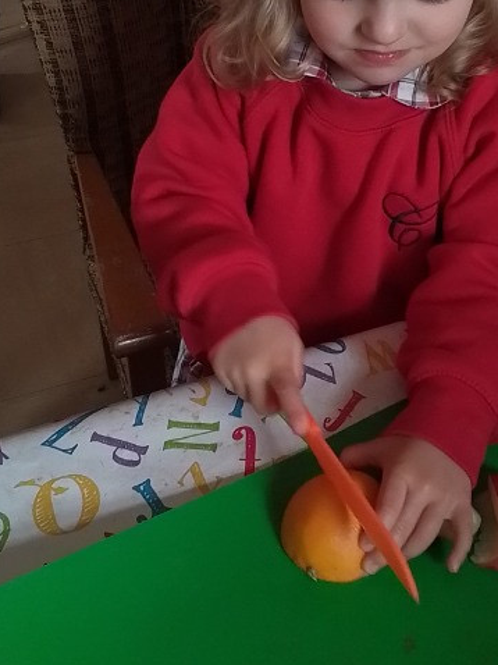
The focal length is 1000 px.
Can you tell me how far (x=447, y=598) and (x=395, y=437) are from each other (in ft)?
0.35

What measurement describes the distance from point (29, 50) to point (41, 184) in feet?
1.89

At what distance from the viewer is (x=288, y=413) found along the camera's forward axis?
626 millimetres

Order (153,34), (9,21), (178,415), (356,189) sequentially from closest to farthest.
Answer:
(178,415) → (356,189) → (153,34) → (9,21)

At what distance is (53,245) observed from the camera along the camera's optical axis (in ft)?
6.34

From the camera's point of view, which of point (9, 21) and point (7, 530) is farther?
point (9, 21)

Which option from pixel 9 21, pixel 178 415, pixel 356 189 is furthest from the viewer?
pixel 9 21

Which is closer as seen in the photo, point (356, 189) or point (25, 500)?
point (25, 500)

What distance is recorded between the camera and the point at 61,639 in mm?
562

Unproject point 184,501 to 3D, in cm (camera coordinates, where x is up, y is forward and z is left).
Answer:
(-10, 64, 4)

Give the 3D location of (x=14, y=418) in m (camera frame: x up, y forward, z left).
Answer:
(-0.13, 1.63, 0.37)

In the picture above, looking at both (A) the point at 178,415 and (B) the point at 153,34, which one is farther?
(B) the point at 153,34

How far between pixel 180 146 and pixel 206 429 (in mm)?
258

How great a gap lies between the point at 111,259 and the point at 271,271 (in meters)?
0.23

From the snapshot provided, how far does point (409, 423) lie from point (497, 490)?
69 millimetres

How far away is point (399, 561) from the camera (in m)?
0.56

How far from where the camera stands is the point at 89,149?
3.83 ft

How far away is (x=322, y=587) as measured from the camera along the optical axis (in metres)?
0.59

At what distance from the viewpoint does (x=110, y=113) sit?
1171mm

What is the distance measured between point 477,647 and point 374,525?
0.09 m

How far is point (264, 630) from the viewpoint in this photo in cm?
57

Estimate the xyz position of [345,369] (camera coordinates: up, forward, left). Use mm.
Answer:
(-26, 722, -70)

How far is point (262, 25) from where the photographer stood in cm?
75
